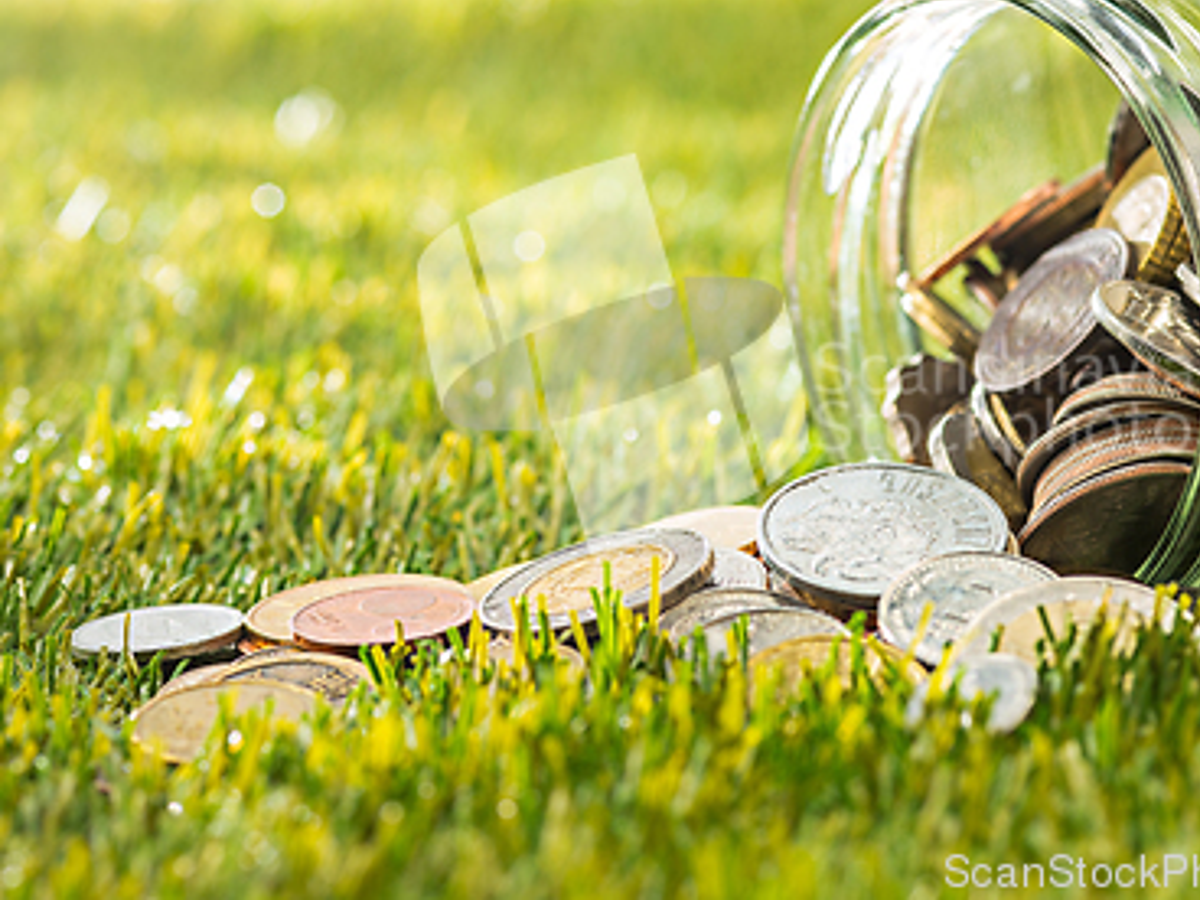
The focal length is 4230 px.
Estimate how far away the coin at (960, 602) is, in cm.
51.4
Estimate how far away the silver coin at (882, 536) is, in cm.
53.3
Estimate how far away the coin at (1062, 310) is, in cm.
54.7
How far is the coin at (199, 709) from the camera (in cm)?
50.2
